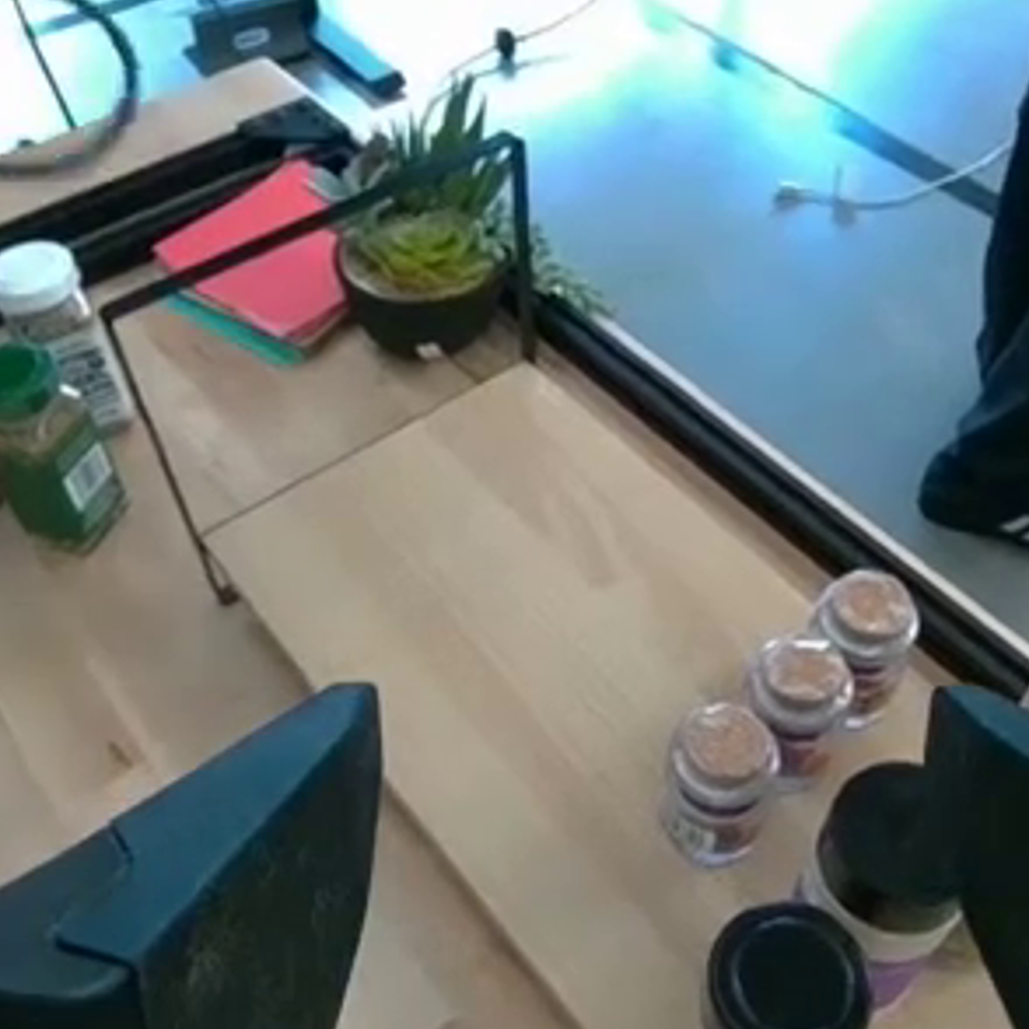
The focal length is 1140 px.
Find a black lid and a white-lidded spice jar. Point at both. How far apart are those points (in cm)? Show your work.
Black lid: at (785, 981), depth ≈ 30.1 cm
White-lidded spice jar: at (29, 274), depth ≈ 56.4 cm
Difference across the image ≈ 41.0 cm
Depth difference = 56.4 - 30.1 = 26.3 cm
Distance = sqrt(difference across the image^2 + depth difference^2) = sqrt(41.0^2 + 26.3^2) = 48.7 cm
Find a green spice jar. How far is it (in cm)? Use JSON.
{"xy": [36, 439], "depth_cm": 53.0}
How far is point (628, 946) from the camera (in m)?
0.414
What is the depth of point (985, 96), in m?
2.386
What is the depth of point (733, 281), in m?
2.003
